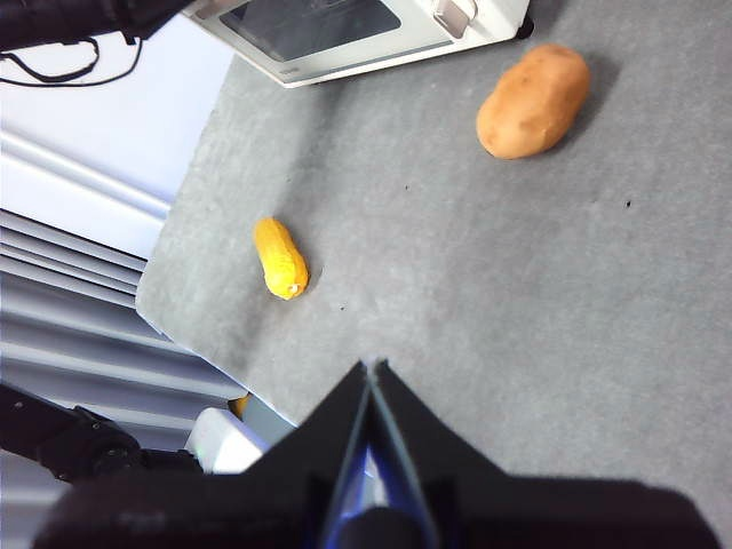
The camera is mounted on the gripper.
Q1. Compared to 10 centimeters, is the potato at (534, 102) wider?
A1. No

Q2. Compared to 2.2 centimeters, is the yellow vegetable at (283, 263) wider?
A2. Yes

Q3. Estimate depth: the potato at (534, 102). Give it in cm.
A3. That's 36.9 centimeters.

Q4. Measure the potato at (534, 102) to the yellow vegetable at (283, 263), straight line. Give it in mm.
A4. About 300 millimeters, straight-line.

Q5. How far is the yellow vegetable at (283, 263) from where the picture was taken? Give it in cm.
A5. 54.9 centimeters, roughly.

